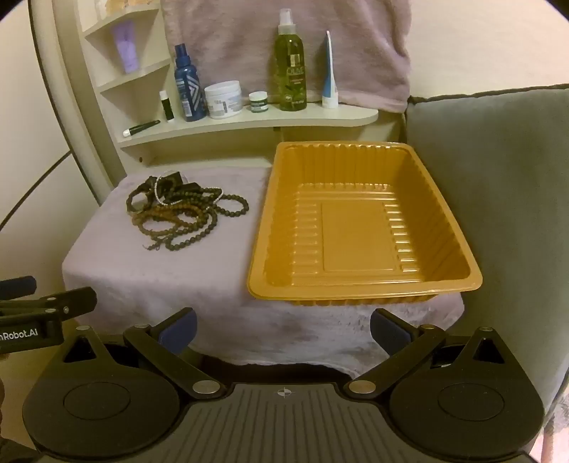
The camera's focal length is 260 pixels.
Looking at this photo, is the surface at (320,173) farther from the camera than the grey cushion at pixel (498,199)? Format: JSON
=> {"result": true}
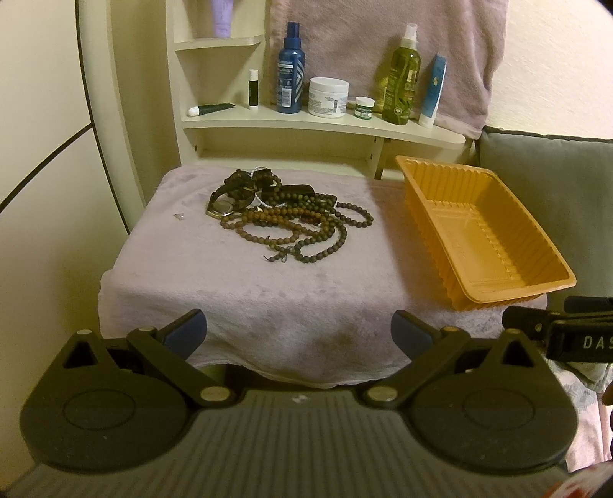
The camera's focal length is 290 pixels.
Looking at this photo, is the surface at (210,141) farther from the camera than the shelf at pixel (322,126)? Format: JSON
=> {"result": true}
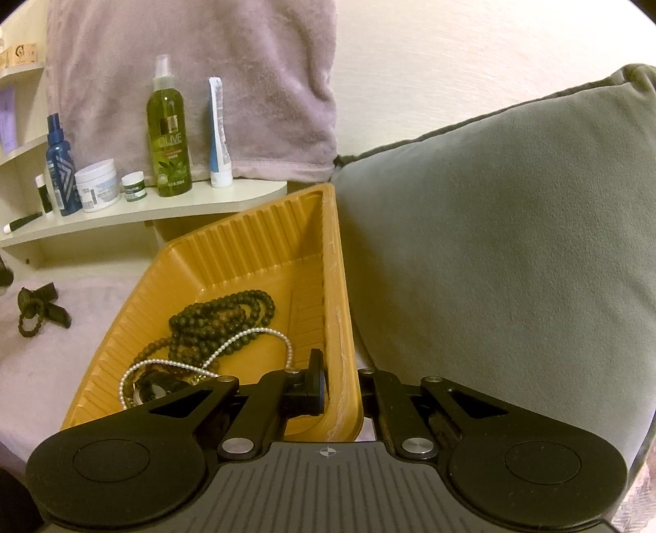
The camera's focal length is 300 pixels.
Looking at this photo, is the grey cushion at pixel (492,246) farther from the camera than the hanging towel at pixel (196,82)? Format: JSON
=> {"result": false}
